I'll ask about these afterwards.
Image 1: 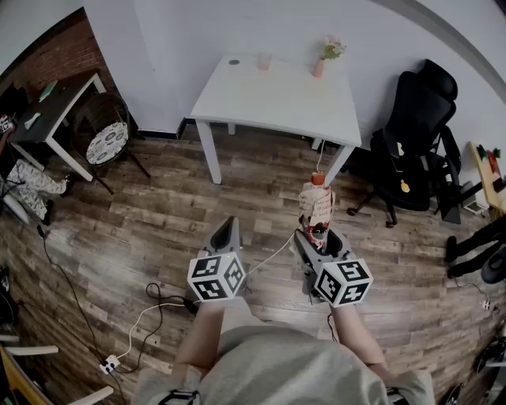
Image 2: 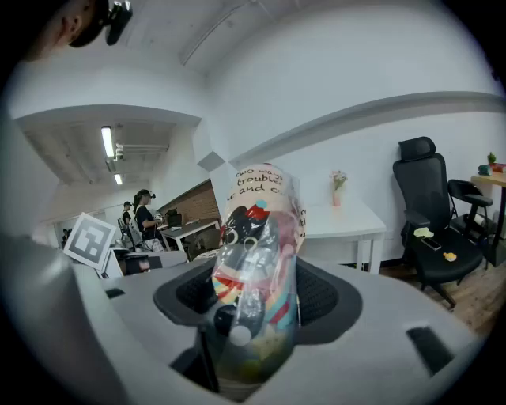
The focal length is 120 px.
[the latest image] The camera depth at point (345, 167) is 855 mm.
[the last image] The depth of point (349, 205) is 783 mm.
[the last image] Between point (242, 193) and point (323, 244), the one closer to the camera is point (242, 193).
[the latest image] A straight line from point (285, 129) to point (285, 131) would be 22 mm long.
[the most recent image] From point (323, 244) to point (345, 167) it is 772 mm.
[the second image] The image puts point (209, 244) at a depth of 1554 mm.
